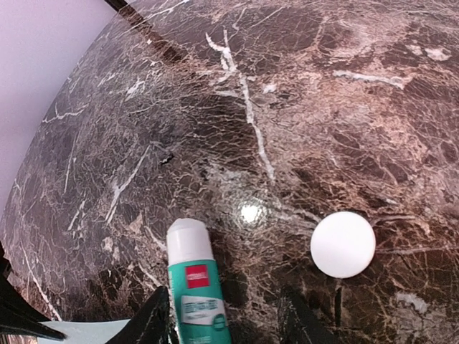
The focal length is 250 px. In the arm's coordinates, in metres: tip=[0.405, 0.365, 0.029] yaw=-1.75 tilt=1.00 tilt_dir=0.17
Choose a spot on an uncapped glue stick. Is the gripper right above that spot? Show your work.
Uncapped glue stick: pixel (196, 287)
Spot straight below the gripper: (240, 295)
Offset right in the picture ~ -0.013 m
Offset up in the picture ~ 0.005 m
Picture right, in the arm's axes = (cos(yaw), sin(yaw)) = (cos(-1.75), sin(-1.75)) = (-0.178, -0.984)
Picture up, in the arm's axes = (-sin(yaw), cos(yaw)) = (0.984, -0.178)
Move = offset right * picture right + offset up * picture up = -0.013 * (-0.178, -0.984) + 0.005 * (0.984, -0.178) = (0.007, 0.012) m
New position = tip + move = (0.405, 0.365) + (0.007, 0.012) = (0.412, 0.377) m
Distance to move = sqrt(0.007**2 + 0.012**2) = 0.014 m
Lined up (within 0.02 m)? 0.014 < 0.02, so yes
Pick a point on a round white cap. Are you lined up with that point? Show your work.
Round white cap: pixel (343, 243)
Spot straight below the gripper: (240, 295)
Offset right in the picture ~ 0.050 m
Offset up in the picture ~ 0.016 m
Picture right, in the arm's axes = (cos(yaw), sin(yaw)) = (cos(-1.75), sin(-1.75)) = (-0.178, -0.984)
Picture up, in the arm's axes = (-sin(yaw), cos(yaw)) = (0.984, -0.178)
Move = offset right * picture right + offset up * picture up = 0.050 * (-0.178, -0.984) + 0.016 * (0.984, -0.178) = (0.007, -0.052) m
New position = tip + move = (0.405, 0.365) + (0.007, -0.052) = (0.412, 0.313) m
Distance to move = sqrt(0.007**2 + (-0.052)**2) = 0.052 m
Lined up (within 0.02 m)? 0.052 >= 0.02, so no
